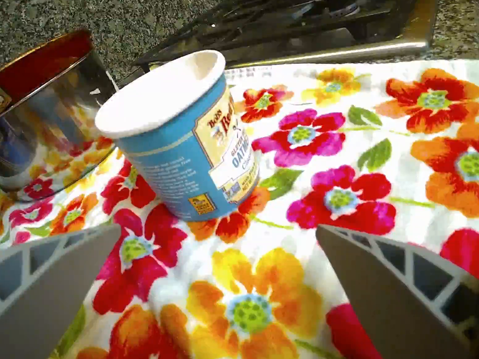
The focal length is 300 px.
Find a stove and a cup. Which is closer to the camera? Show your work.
Stove: pixel (383, 18), depth ~ 27.2 cm
Cup: pixel (174, 124), depth ~ 14.7 cm
Compare the depths: 14.7 < 27.2
Closer: cup
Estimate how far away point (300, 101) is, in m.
0.26
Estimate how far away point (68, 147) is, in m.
0.30
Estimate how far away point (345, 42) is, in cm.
31.0
